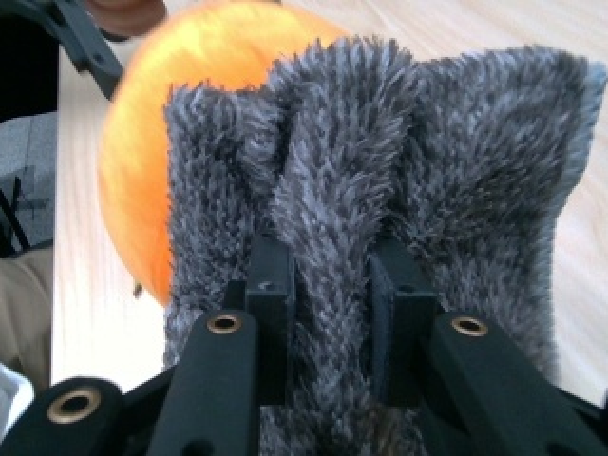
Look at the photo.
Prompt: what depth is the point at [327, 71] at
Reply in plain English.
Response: Roughly 7.8 centimetres from the viewpoint.

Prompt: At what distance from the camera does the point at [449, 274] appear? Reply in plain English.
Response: Its depth is about 9.8 centimetres.

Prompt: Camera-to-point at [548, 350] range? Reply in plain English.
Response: The point at [548, 350] sits about 10.7 centimetres away.

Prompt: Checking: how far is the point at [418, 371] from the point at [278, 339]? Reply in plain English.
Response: The distance is about 2.6 centimetres.

